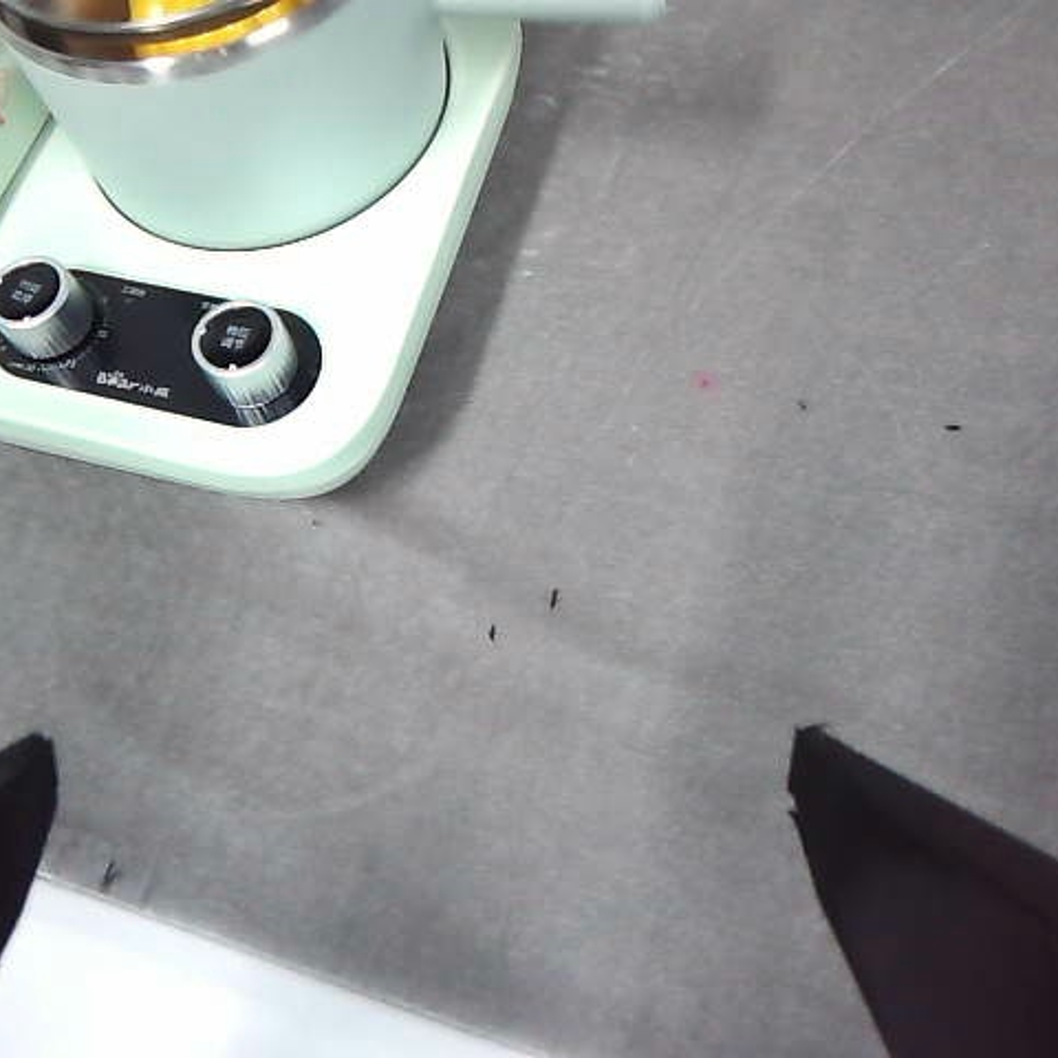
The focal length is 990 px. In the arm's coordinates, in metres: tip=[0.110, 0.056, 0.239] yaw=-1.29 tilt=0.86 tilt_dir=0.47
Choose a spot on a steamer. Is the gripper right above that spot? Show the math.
Steamer: at (250, 124)
Going straight down, the gripper lands at: (569, 929)
Error right in the image ≈ -0.083 m
Error up in the image ≈ 0.240 m
Image right, in the arm's axes = (cos(yaw), sin(yaw)) = (cos(-1.29), sin(-1.29)) = (0.277, -0.961)
Image up, in the arm's axes = (-sin(yaw), cos(yaw)) = (0.961, 0.277)
Move = error right × image right + error up × image up = -0.083 × (0.277, -0.961) + 0.240 × (0.961, 0.277) = (0.208, 0.146) m
Goal = tip + move = (0.110, 0.056) + (0.208, 0.146) = (0.318, 0.202) m
Length of the move = √(0.208² + 0.146²) = 0.254 m
Lined up (within 0.02 m)? 0.254 ≥ 0.02, so no
